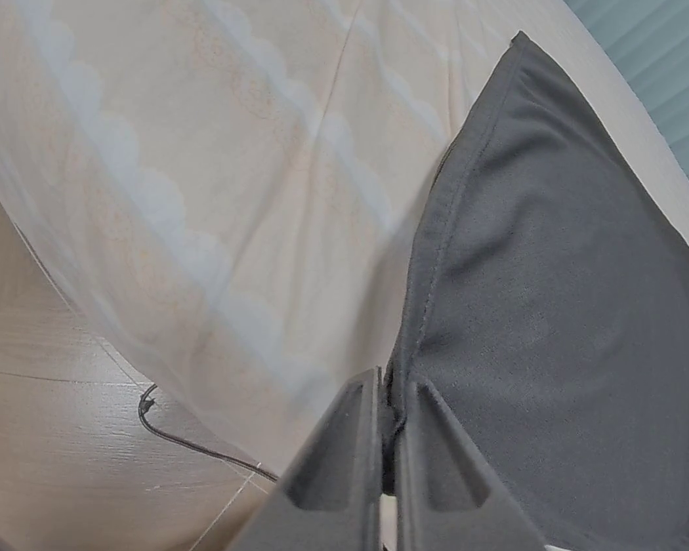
Question: How far away does the spot at pixel (469, 341) sit from the point where this was shot? (in cm)
Answer: around 14.7 centimetres

Question: Can you tell how far the spot at pixel (134, 157) is from the camera? (in cm)
Answer: around 10.7 centimetres

Question: What distance is there between the spot at pixel (655, 159) and the spot at pixel (451, 349)? (in cm)
Answer: around 85.4 centimetres

Question: I want the one farther from the camera, the spot at pixel (483, 196) or the spot at pixel (451, 349).
Answer: the spot at pixel (483, 196)

Question: What's the depth to the spot at pixel (655, 159)? (in cm)
Answer: around 57.5 centimetres

